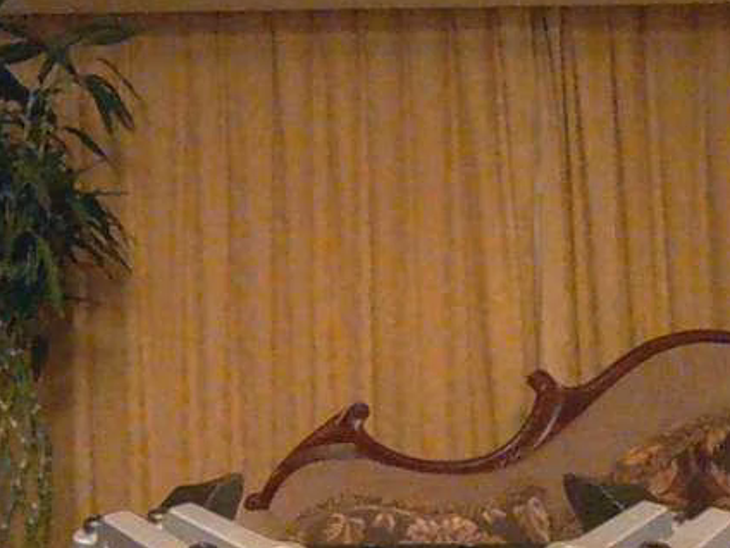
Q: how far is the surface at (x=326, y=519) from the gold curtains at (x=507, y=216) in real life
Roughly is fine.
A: Close to 139 centimetres.
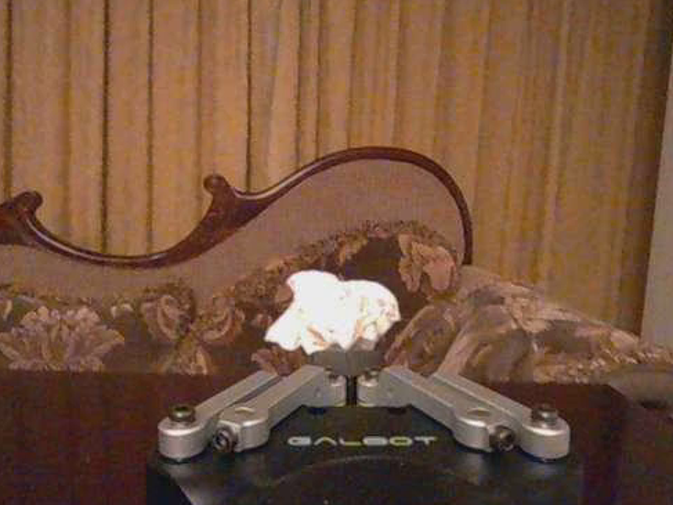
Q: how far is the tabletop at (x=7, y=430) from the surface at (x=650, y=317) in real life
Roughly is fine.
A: Close to 209 centimetres.
